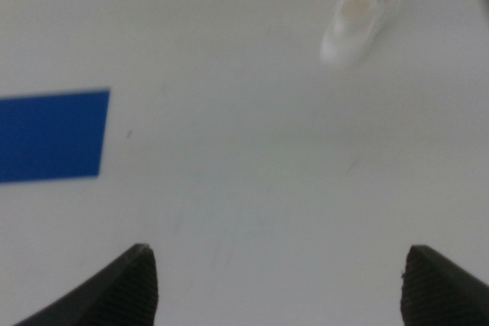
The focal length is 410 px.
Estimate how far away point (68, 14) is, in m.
0.486
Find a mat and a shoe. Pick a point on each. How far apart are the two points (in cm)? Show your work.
Mat: at (36, 136), depth ≈ 40.7 cm
Shoe: at (357, 28), depth ≈ 42.6 cm
Offset across the image ≈ 34.2 cm
Depth offset = 42.6 - 40.7 = 1.9 cm
Straight-line distance = √(offset across the image² + depth offset²) = √(34.2² + 1.9²) = 34.3 cm
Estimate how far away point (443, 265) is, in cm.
10.2
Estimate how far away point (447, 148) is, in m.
0.364
